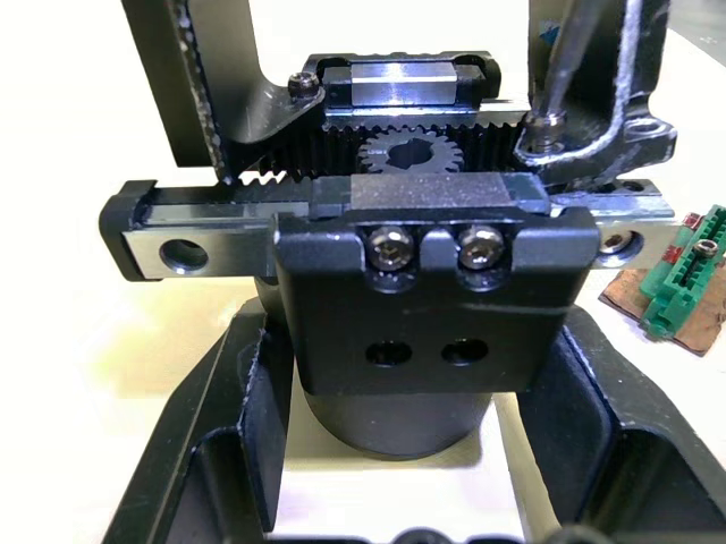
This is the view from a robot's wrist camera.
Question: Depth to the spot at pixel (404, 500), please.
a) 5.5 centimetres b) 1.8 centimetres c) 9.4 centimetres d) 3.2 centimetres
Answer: c

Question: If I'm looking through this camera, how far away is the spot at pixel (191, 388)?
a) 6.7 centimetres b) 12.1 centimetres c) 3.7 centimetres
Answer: a

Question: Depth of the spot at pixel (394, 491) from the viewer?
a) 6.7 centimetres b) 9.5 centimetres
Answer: b

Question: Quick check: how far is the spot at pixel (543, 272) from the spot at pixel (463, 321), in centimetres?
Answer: 1.3 centimetres

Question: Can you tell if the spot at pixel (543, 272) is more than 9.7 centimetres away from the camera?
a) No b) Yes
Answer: a

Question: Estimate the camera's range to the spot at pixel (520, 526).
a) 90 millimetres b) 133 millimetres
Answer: a

